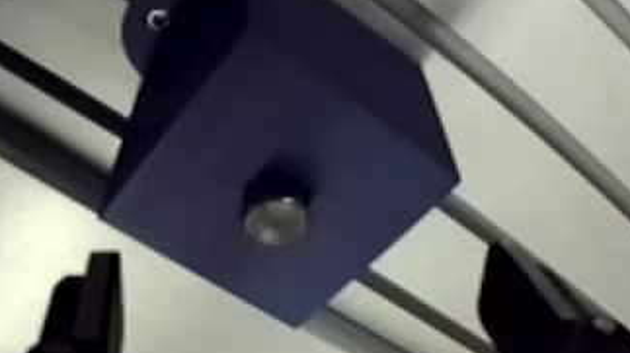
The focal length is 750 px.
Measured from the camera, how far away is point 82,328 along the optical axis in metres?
0.128

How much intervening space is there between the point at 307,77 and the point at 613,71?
143 millimetres

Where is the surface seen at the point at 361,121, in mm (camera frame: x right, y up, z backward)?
(12, 14, -195)

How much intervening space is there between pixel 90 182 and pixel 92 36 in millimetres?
63

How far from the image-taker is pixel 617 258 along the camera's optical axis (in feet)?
1.061

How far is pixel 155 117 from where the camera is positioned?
0.694 feet

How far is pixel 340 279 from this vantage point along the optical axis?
0.224 metres

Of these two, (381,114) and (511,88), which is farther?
(511,88)

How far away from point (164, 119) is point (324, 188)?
47 millimetres

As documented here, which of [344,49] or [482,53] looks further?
[482,53]

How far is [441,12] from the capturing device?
0.828 ft

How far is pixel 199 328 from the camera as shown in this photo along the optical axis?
32.4 cm

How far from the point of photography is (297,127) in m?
0.194

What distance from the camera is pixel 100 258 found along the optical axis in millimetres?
155

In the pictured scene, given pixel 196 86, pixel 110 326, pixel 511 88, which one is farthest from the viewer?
pixel 511 88

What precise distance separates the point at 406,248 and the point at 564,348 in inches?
7.12

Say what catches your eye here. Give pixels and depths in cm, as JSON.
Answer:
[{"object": "bolt", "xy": [274, 219], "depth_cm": 20.0}]

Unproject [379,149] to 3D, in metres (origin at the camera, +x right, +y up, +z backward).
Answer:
(0.017, 0.007, -0.200)
